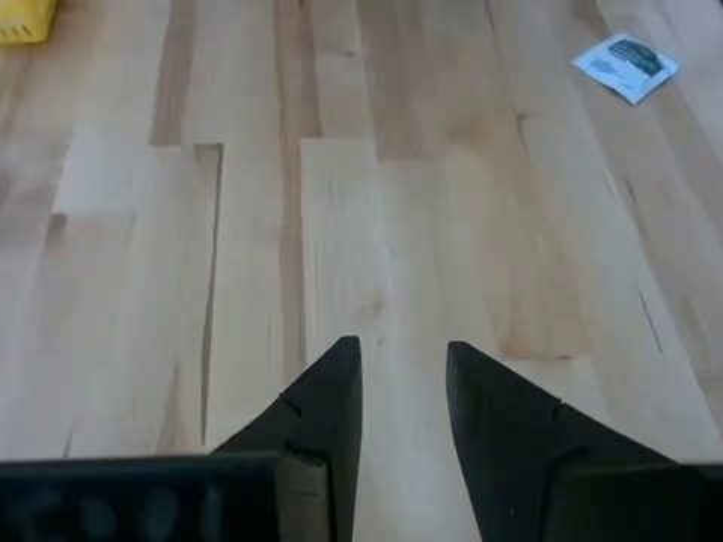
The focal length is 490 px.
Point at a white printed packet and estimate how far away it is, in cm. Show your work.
Location: (621, 62)
Endpoints: (597, 45), (657, 85)
Size in the image = √((657 − 597)² + (85 − 45)²) = 72 px
True size ≈ 4.9 cm
Depth = focal length × true size / size in the image = 490 × 4.9 / 72 = 33.3 cm
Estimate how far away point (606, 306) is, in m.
0.238
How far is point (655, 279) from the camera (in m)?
0.245
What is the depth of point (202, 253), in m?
0.245
